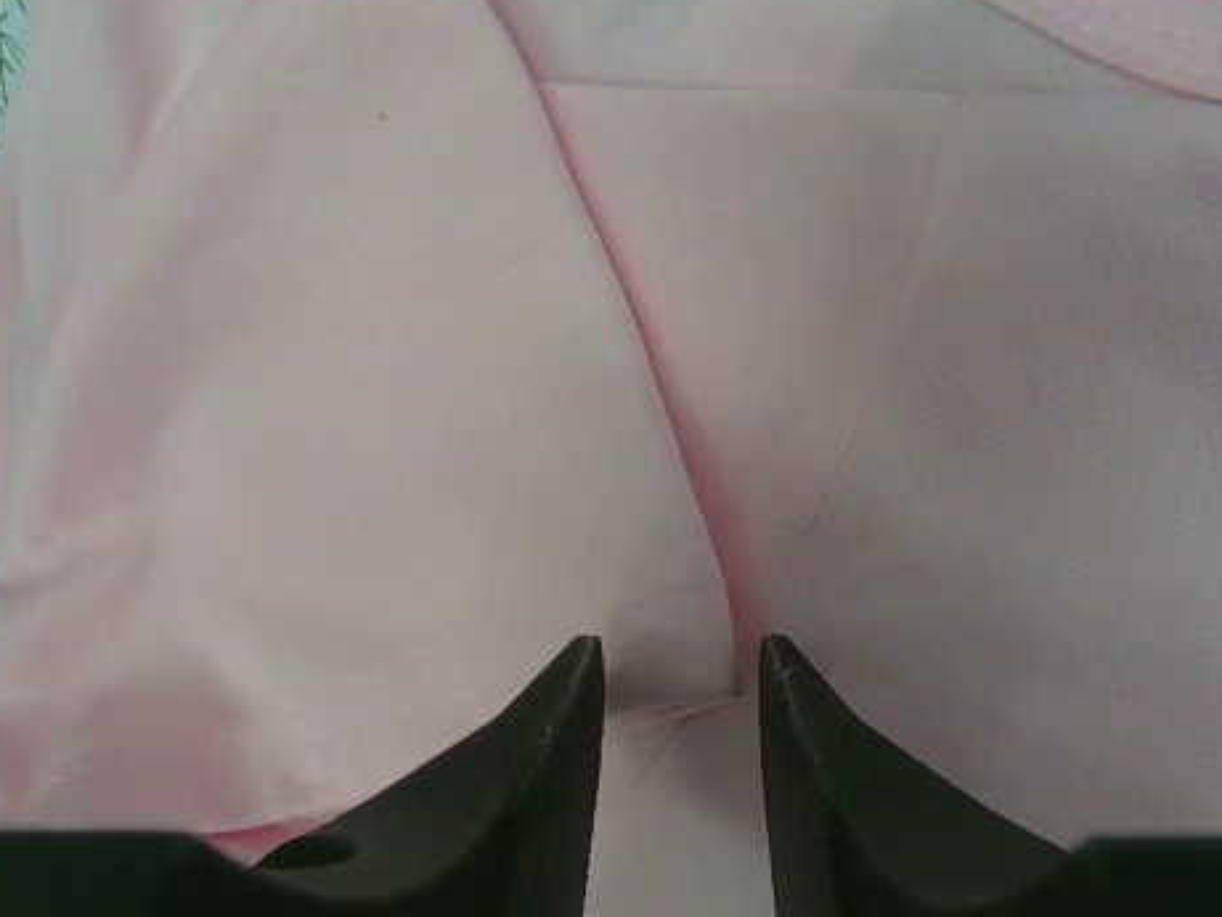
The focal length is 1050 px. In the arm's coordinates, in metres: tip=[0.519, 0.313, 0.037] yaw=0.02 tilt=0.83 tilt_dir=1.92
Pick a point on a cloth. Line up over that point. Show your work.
Cloth: pixel (918, 282)
Where the gripper would land: (707, 641)
Error right in the image ≈ 0.031 m
Error up in the image ≈ 0.053 m
Image right, in the arm's axes = (cos(yaw), sin(yaw)) = (cos(0.02), sin(0.02)) = (1.000, 0.020)
Image up, in the arm's axes = (-sin(yaw), cos(yaw)) = (-0.020, 1.000)
Move = error right · image right + error up · image up = 0.031 · (1.000, 0.020) + 0.053 · (-0.020, 1.000) = (0.030, 0.054) m
New position = tip + move = (0.519, 0.313) + (0.030, 0.054) = (0.549, 0.367) m
Distance to move = √(0.030² + 0.054²) = 0.062 m
Lined up before the move (within 0.02 m)? 0.062 ≥ 0.02, so no
